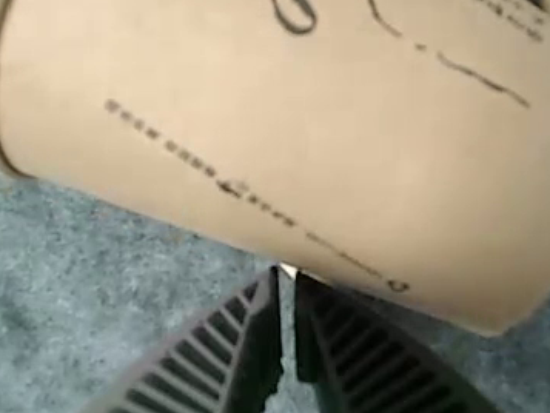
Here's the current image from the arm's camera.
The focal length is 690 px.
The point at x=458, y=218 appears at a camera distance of 10 cm.
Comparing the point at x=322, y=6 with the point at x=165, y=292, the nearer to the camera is the point at x=322, y=6.
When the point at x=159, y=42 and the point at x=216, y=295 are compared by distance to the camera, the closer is the point at x=159, y=42.
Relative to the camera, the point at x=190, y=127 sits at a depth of 10 cm.
